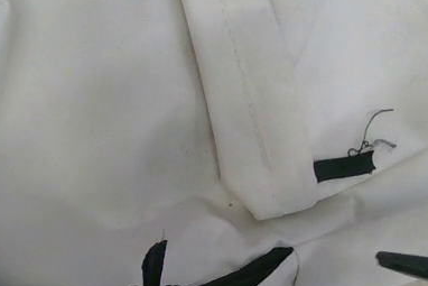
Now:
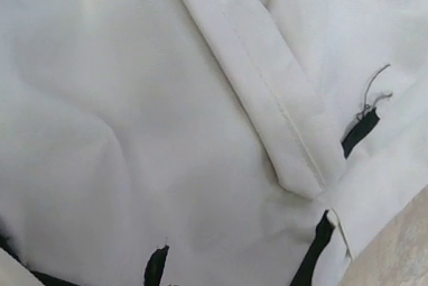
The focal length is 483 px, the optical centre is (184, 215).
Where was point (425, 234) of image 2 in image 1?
out of view
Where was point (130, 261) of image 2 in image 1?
out of view
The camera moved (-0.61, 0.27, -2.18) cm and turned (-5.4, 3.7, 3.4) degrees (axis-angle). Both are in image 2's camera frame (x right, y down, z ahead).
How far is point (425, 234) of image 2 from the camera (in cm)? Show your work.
Same point in image 1: out of view, so can't triangulate
Depth ~ 44.1 cm
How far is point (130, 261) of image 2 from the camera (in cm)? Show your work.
Same point in image 1: out of view, so can't triangulate
Depth ~ 24.5 cm
